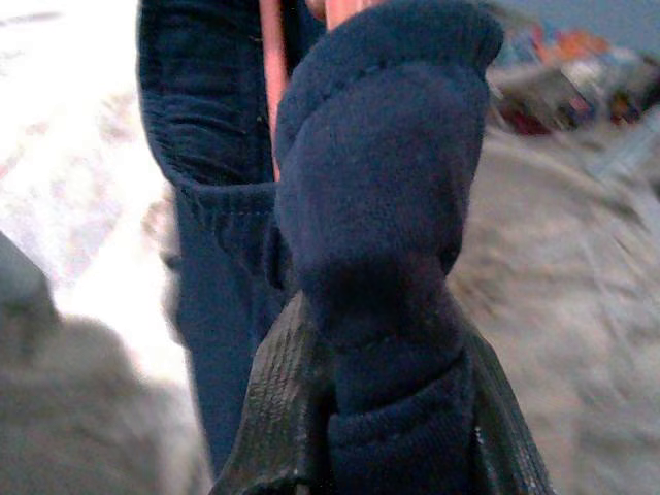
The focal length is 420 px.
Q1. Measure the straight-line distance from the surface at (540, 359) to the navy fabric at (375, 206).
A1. Approx. 105.3 centimeters

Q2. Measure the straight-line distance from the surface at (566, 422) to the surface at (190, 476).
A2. Approx. 76.7 centimeters

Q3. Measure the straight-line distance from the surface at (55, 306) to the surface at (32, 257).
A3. Approx. 11.9 centimeters

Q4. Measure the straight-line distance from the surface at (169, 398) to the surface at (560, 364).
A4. Approx. 84.2 centimeters

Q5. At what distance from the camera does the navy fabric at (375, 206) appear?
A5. Approx. 5.7 centimeters

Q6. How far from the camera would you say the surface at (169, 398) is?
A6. Approx. 72.8 centimeters

